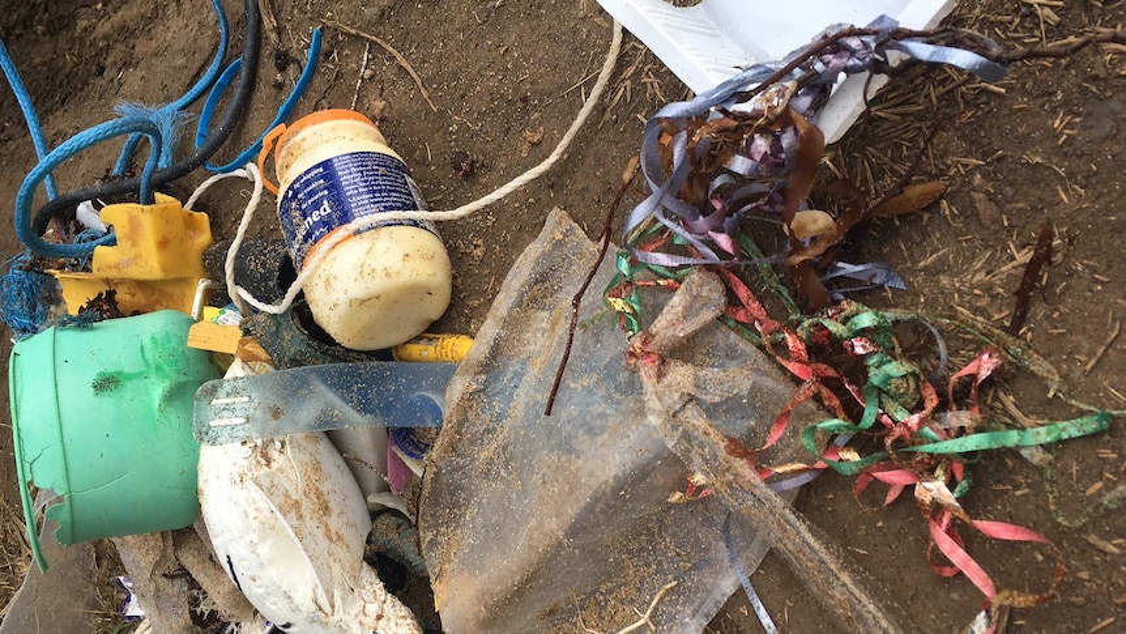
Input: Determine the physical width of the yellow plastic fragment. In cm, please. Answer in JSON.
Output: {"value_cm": 8.2}
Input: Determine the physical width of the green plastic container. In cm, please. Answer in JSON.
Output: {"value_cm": 13.3}
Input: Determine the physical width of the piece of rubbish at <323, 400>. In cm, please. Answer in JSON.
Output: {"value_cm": 3.8}
